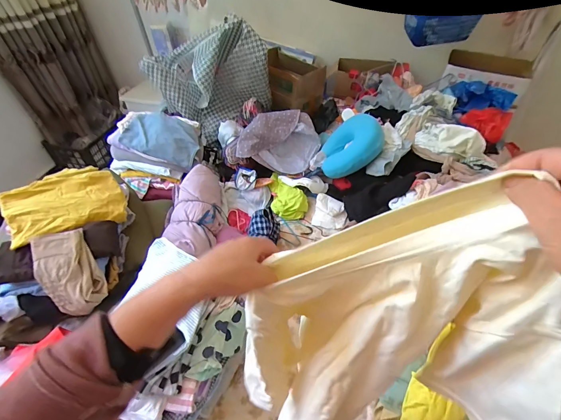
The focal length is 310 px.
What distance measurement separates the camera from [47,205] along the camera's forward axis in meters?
0.83

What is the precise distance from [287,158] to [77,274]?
0.88 m

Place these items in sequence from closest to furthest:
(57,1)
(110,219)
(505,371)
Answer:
(505,371), (110,219), (57,1)

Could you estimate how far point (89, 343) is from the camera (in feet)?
0.86

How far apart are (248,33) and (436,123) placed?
813 millimetres

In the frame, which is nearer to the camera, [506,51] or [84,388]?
[84,388]

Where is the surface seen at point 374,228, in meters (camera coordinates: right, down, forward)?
(0.092, 0.018, 0.305)

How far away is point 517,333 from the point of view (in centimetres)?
26.9

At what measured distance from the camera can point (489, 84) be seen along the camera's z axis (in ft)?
4.56

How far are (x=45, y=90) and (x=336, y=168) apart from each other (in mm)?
1766

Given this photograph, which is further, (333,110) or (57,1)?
(57,1)

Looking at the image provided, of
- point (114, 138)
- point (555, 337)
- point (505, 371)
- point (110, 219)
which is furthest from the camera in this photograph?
point (114, 138)

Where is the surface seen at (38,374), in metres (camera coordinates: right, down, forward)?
(-0.192, 0.131, 0.246)

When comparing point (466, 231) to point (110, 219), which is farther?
point (110, 219)

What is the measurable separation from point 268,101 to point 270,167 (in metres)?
0.41

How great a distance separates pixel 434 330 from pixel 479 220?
0.420ft

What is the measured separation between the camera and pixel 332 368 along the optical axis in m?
0.40

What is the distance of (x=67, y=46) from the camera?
1.78 m

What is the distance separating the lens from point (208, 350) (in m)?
0.67

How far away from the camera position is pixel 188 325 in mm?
634

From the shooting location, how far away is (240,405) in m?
0.75

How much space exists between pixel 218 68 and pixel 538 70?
1.40 m

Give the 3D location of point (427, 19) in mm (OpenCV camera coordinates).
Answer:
(608, -788, 1281)
